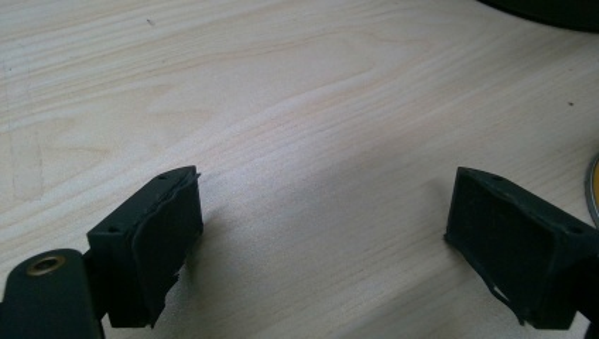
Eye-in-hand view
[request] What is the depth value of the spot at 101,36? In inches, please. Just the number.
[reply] 5.8
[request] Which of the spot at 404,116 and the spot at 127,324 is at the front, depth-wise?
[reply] spot at 127,324
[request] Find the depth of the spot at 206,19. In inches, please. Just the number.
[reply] 6.0
